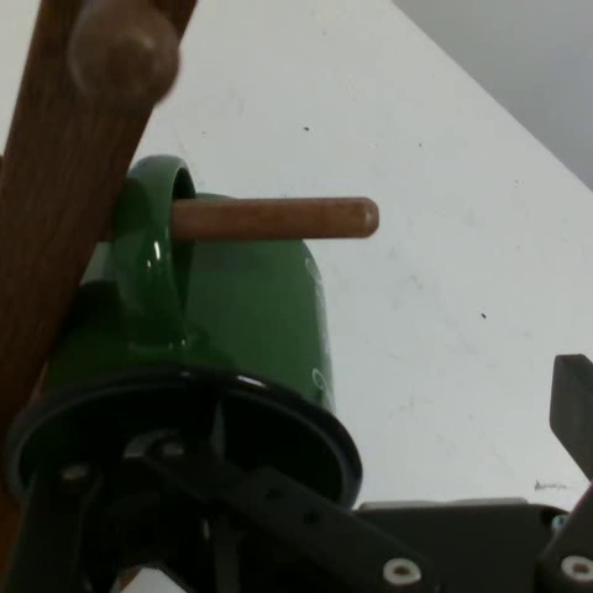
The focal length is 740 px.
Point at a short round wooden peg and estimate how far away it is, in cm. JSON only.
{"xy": [276, 219], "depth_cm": 16.1}
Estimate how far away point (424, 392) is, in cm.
35.4
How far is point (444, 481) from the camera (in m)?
0.327
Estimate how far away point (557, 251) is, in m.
0.489
